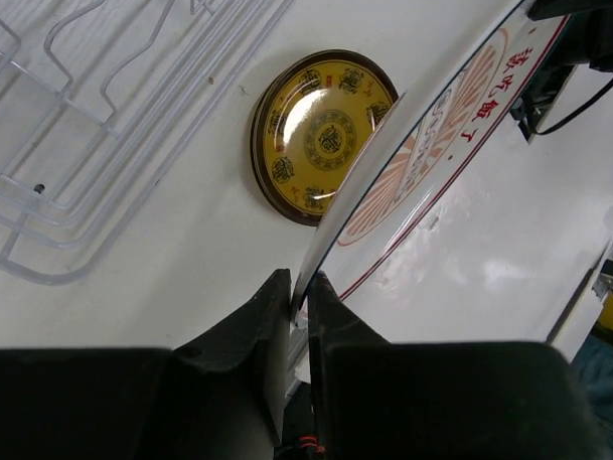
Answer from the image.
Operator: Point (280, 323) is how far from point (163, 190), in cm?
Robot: 23 centimeters.
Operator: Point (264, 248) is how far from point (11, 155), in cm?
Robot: 20 centimeters.
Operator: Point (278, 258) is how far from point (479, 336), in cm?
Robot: 38 centimeters.
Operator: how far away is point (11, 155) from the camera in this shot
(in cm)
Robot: 26 centimeters.
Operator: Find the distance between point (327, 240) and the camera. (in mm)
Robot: 132 millimeters.
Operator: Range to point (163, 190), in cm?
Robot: 32 centimeters.
